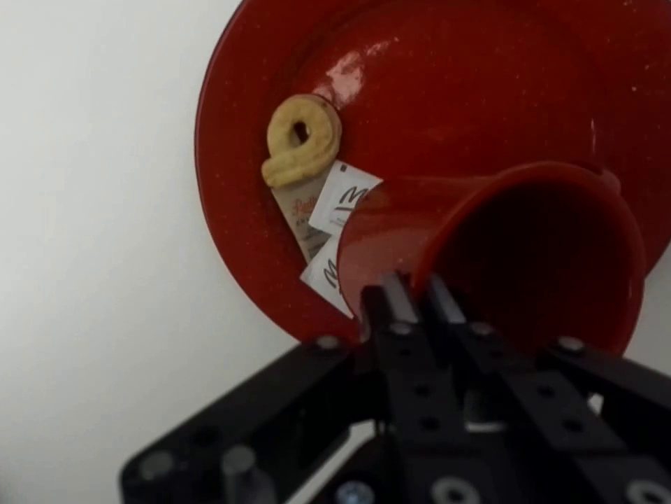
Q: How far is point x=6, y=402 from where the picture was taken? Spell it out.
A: forty-one centimetres
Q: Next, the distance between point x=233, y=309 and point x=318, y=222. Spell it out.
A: ten centimetres
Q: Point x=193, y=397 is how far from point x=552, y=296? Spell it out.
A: twenty-seven centimetres
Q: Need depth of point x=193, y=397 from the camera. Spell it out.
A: thirty-eight centimetres
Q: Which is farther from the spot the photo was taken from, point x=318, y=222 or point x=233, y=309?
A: point x=233, y=309
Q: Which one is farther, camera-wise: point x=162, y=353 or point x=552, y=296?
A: point x=162, y=353
